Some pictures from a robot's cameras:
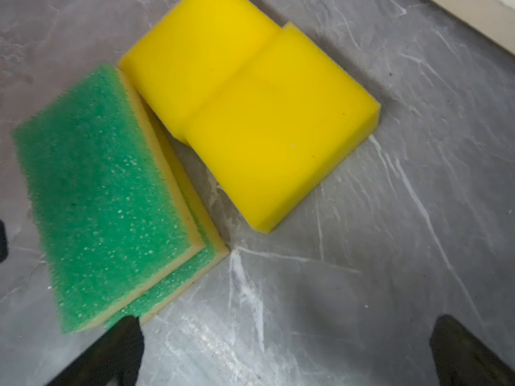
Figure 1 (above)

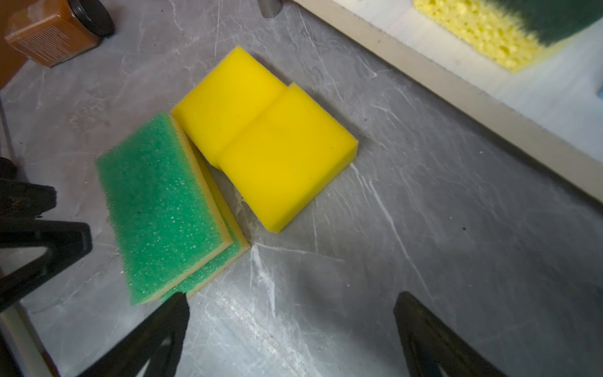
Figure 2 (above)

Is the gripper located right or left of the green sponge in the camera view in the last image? right
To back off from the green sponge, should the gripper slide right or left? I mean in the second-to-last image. right
